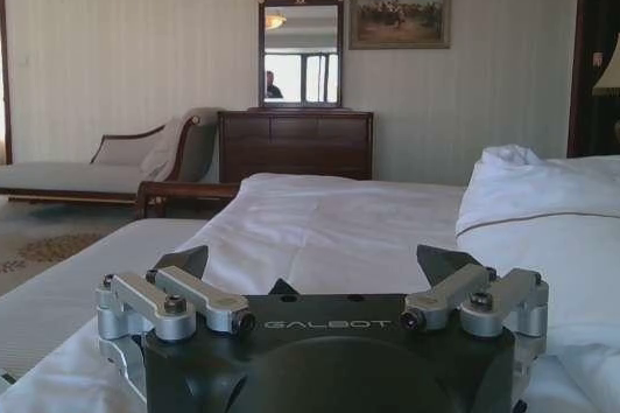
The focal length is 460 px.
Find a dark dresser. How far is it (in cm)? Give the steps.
Location: (261, 140)
Edge pixels: (219, 145), (372, 145)
Size in the image = 372 − 219 = 153 px
Physical size ≈ 113.3 cm
Distance from the camera = focal length × physical size ÷ size in the image = 460 × 113.3 ÷ 153 = 340.6 cm
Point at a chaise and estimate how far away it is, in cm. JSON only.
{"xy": [174, 152], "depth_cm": 326.0}
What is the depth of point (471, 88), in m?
3.65
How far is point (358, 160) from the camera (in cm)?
334.8
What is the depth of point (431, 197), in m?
1.50
